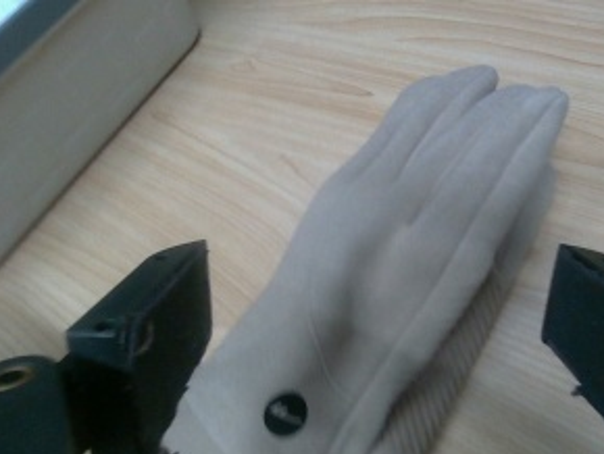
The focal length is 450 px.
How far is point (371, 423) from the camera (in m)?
0.151
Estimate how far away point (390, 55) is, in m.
0.272
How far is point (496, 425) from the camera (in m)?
0.157
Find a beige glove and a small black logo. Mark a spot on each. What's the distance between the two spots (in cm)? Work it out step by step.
Beige glove: at (346, 325), depth: about 16.1 cm
Small black logo: at (286, 415), depth: about 15.0 cm
Offset in the image plane: about 3.5 cm
Depth offset = 16.1 - 15.0 = 1.1 cm
Total distance = sqrt(offset in the image plane^2 + depth offset^2) = sqrt(3.5^2 + 1.1^2) = 3.7 cm
